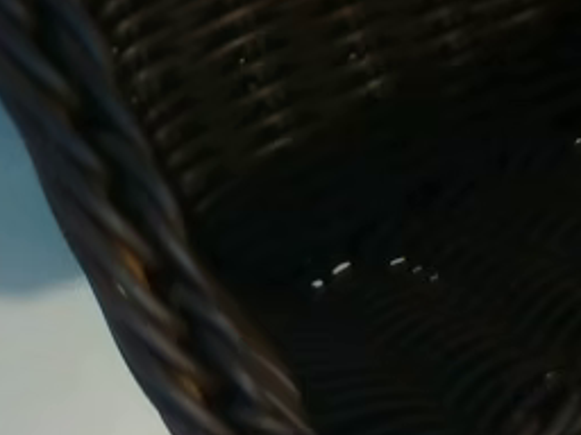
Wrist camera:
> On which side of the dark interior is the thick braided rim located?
To the left of it
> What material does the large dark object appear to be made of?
It appears to be made of woven wicker or a similar wicker-like material.
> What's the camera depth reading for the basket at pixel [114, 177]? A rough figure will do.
5 inches.
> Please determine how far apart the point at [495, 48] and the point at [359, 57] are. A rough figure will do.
1 inch.
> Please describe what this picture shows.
The picture shows a close view into a dark woven basket with a thick braided rim, with a pale and bluish area visible beyond it at the left.
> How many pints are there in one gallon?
Eight pints
